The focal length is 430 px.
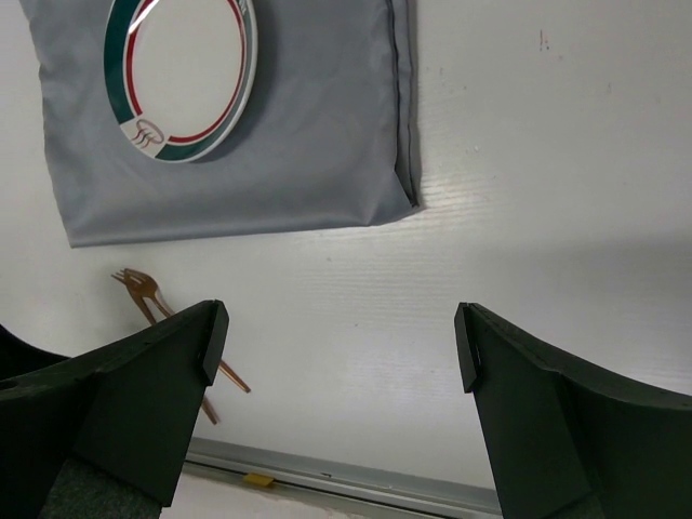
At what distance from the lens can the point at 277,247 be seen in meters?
0.402

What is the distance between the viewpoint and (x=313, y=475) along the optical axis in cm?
42.3

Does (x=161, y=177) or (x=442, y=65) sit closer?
(x=442, y=65)

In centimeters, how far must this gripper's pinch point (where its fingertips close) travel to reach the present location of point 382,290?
21.5

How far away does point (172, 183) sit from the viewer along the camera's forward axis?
0.447m

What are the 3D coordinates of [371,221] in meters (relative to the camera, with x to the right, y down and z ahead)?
(0.013, -0.029, 0.346)

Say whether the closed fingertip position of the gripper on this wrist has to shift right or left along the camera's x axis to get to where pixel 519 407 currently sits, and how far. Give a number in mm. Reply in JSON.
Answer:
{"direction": "right", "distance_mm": 44}

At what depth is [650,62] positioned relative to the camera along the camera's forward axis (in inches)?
10.36

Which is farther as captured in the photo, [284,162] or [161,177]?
[161,177]

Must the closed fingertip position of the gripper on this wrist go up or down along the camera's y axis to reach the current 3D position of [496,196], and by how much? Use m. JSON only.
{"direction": "up", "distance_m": 0.063}

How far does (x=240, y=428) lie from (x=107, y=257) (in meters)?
0.263

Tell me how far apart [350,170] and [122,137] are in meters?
0.291

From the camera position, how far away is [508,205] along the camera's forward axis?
12.19 inches

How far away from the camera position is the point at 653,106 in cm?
26.5

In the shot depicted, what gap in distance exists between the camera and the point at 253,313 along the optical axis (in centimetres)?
42.5

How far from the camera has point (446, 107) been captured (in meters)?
0.320

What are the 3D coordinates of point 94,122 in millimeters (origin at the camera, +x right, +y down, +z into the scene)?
(-304, -156, 489)

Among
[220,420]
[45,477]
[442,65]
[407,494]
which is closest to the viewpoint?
[45,477]

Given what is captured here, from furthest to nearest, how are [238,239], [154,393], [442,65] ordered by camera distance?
[238,239], [442,65], [154,393]

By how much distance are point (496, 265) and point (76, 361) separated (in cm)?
28.2

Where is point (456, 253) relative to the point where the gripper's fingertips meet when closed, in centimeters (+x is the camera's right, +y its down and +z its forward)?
(8.4, -2.1, 18.1)

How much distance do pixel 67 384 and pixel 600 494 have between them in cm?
9.4

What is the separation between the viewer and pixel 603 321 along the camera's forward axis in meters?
0.292

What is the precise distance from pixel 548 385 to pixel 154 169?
1.541ft

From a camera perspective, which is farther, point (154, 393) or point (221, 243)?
point (221, 243)

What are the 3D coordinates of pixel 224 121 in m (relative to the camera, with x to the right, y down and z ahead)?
(-0.122, -0.125, 0.393)

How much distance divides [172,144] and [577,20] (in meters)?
0.364
